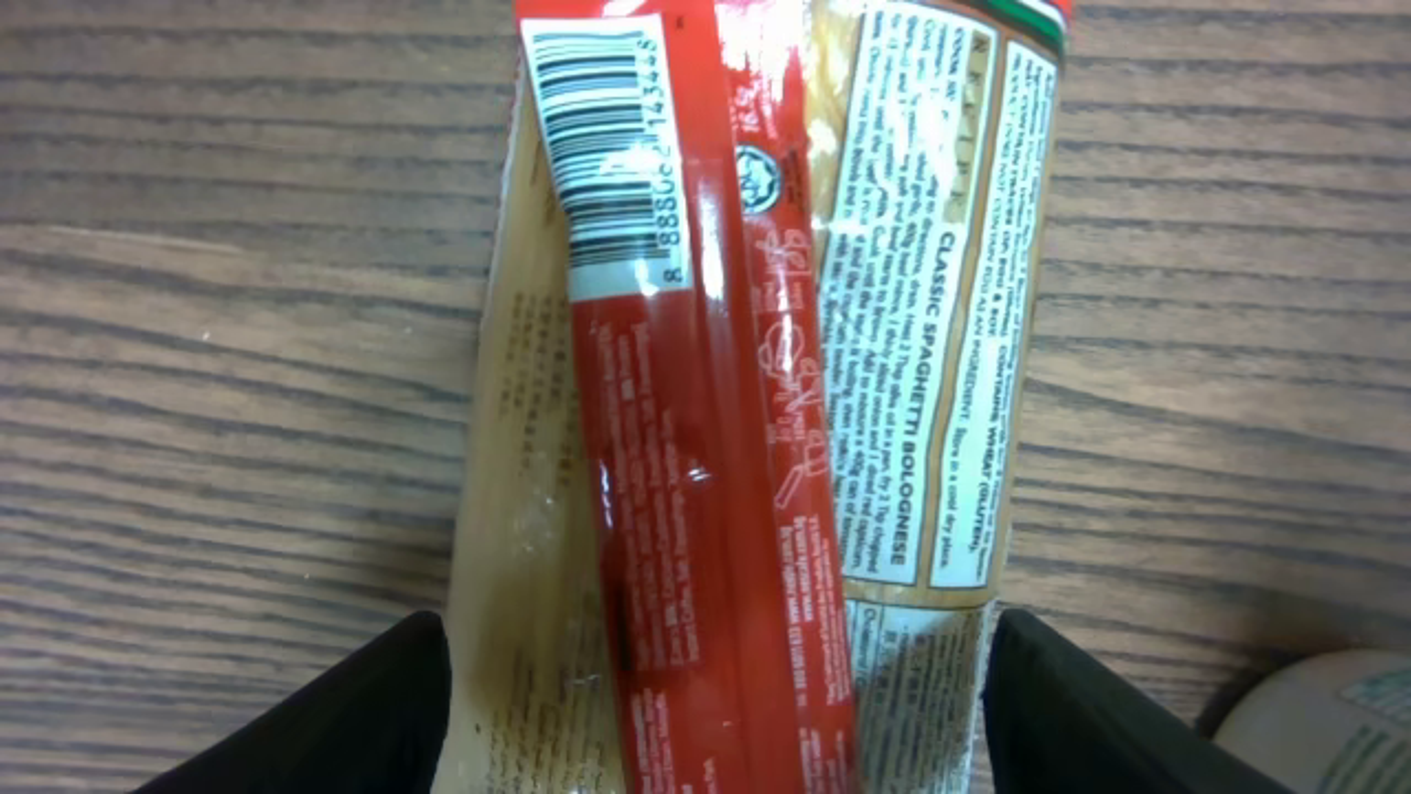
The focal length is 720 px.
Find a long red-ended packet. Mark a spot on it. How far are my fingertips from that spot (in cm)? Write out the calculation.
Where the fingertips would meet: at (702, 653), depth: about 9.5 cm
Long red-ended packet: at (733, 680), depth: about 8.3 cm
Forward = object depth - fingertip depth = 8.3 - 9.5 = -1.2 cm
Right of the fingertips: about 0.4 cm
Down from the fingertips: about -0.1 cm
Distance = sqrt(forward^2 + right^2 + down^2) = sqrt((-1.2)^2 + 0.4^2 + (-0.1)^2) = 1.3 cm
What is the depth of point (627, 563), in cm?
8.3
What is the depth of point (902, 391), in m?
0.096
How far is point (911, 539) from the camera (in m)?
0.097
